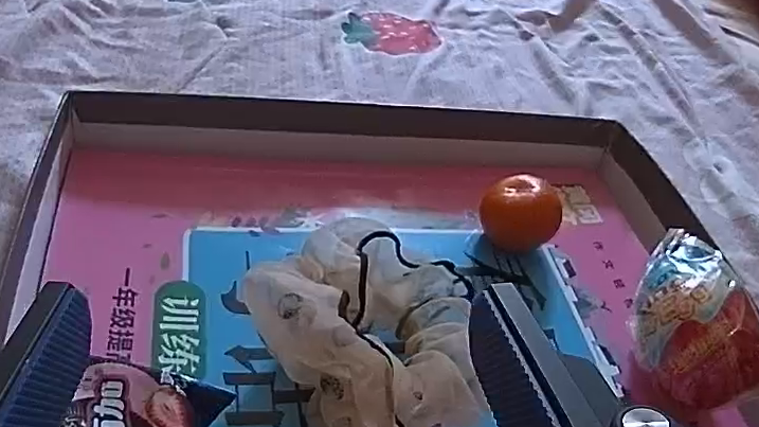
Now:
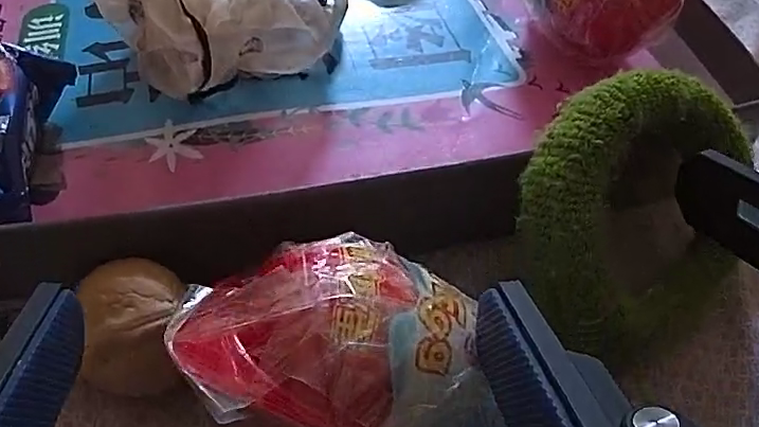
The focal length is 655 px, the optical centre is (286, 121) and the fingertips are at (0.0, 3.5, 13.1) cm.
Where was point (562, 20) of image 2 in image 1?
[671, 378]
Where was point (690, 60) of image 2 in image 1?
out of view
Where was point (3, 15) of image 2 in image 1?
[132, 285]
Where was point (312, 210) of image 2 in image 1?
out of view
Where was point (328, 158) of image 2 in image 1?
out of view
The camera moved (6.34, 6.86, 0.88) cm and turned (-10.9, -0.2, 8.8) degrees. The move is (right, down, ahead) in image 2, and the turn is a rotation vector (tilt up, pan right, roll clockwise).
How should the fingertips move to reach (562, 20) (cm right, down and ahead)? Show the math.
Match in image 1: (671, 378)
Lens distortion: too large to triangulate
Depth ≈ 20.6 cm
Right of the camera ≈ 9.3 cm
Down from the camera ≈ -3.4 cm
Offset = (right, down, depth) - fingertips = (9.3, -3.4, 20.6) - (0.0, 3.5, 13.1) = (9.3, -6.9, 7.5) cm
Would closing now pinch that exact spot? no
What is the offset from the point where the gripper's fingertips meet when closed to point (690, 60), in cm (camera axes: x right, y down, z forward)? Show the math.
Match in image 1: out of view, so can't triangulate
Depth ≈ 21.4 cm
Right of the camera ≈ 15.4 cm
Down from the camera ≈ -2.3 cm
Offset = (right, down, depth) - fingertips = (15.4, -2.3, 21.4) - (0.0, 3.5, 13.1) = (15.4, -5.8, 8.3) cm
Would closing now pinch that exact spot? no
